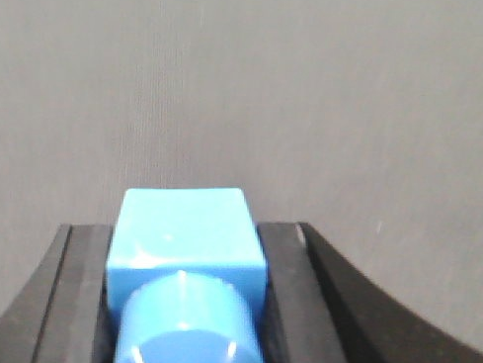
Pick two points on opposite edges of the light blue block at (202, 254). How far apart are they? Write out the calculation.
True size ~ 3.0 cm
Edge pixels: (108, 255), (261, 254)
Size in pixels = sqrt((261 - 108)**2 + (255 - 254)**2) = 153 px
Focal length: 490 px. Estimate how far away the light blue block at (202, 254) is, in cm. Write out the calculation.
Distance = focal length * true size / size in pixels = 490 * 3.0 / 153 = 9.6 cm
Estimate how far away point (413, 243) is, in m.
0.31
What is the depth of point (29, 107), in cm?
39.8
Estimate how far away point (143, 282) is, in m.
0.10
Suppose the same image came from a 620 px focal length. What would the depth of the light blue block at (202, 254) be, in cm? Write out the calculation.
Distance = focal length * true size / size in pixels = 620 * 3.0 / 153 = 12.2 cm
